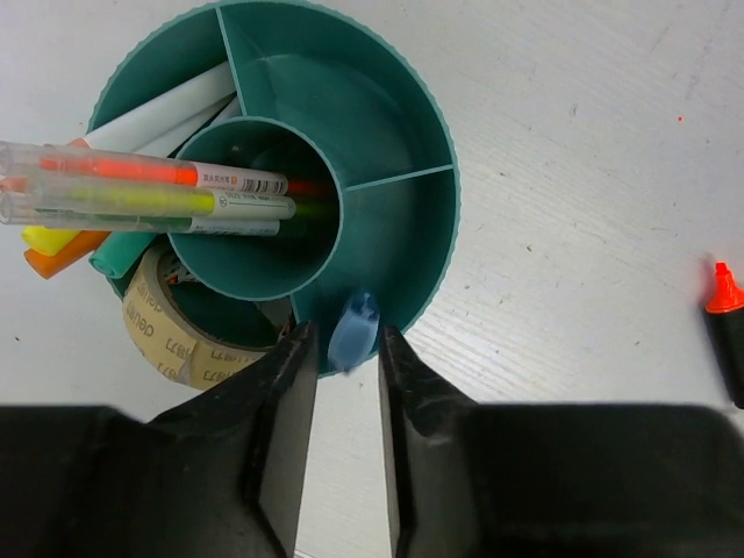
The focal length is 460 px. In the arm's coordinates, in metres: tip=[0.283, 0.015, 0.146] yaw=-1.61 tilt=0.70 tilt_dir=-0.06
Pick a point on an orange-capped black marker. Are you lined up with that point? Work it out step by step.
Orange-capped black marker: at (724, 310)
Where the gripper would land if it went straight down: (348, 315)
Gap right in the image ≈ 0.218 m
Gap up in the image ≈ -0.021 m
Image right, in the arm's axes = (cos(yaw), sin(yaw)) = (cos(-1.61), sin(-1.61)) = (-0.039, -0.999)
Image up, in the arm's axes = (-sin(yaw), cos(yaw)) = (0.999, -0.039)
Move = gap right × image right + gap up × image up = 0.218 × (-0.039, -0.999) + (-0.021) × (0.999, -0.039) = (-0.029, -0.217) m
Target = tip + move = (0.283, 0.015) + (-0.029, -0.217) = (0.254, -0.202) m
Distance to move = √((-0.029)² + (-0.217)²) = 0.219 m
Lined up (within 0.02 m)? 0.219 ≥ 0.02, so no
